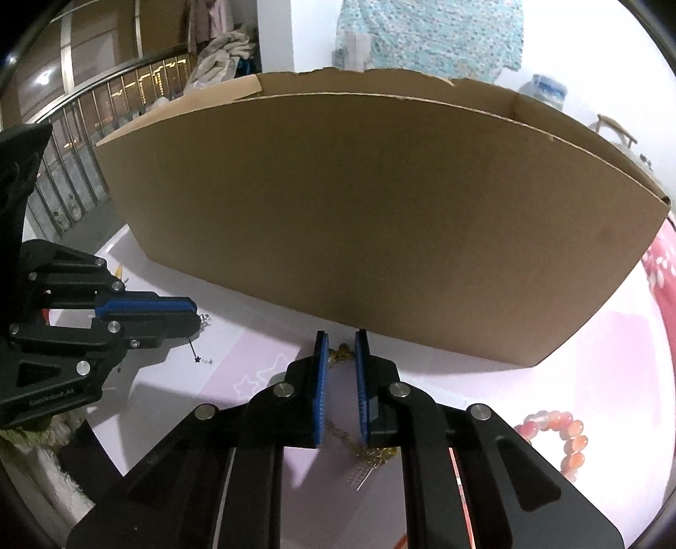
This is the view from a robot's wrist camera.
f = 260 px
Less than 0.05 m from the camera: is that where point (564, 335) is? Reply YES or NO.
NO
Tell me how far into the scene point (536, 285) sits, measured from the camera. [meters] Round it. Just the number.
0.07
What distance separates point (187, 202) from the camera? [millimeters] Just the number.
94
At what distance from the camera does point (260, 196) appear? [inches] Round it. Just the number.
3
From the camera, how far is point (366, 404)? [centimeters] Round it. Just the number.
7
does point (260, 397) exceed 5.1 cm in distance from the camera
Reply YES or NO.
YES
